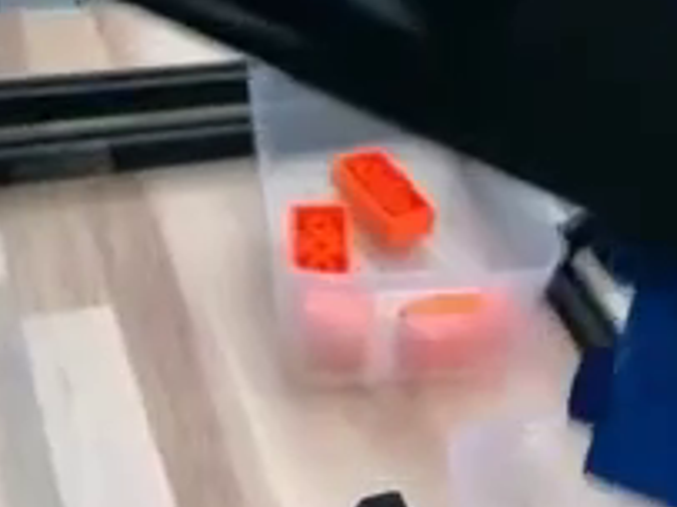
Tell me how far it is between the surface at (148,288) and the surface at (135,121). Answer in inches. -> In the real scene, the surface at (148,288) and the surface at (135,121) are separated by 5.2 inches, point to point.
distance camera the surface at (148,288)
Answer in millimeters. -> In this image, the depth of the surface at (148,288) is roughly 605 millimeters.
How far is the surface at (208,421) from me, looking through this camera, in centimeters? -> From where the picture was taken, the surface at (208,421) is about 53.7 centimeters away.
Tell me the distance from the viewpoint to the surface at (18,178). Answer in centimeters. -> From the viewpoint of this photo, the surface at (18,178) is 66.1 centimeters away.
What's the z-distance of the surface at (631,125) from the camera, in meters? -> The surface at (631,125) appears at a camera distance of 0.099 meters.
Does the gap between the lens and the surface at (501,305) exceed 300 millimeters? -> yes
